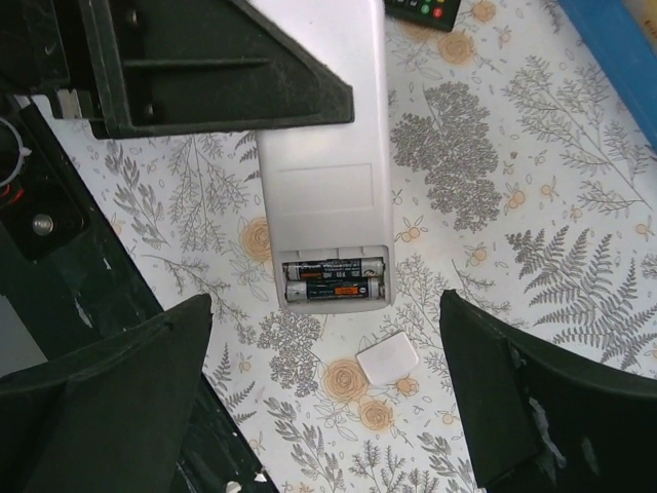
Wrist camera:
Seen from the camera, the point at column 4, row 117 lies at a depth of 0.36 m.
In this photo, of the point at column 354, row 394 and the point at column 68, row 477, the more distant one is the point at column 354, row 394.
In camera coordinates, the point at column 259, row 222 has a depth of 0.36 m.
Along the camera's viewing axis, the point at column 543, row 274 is 0.35 m out.
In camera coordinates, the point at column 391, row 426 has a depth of 0.36 m.
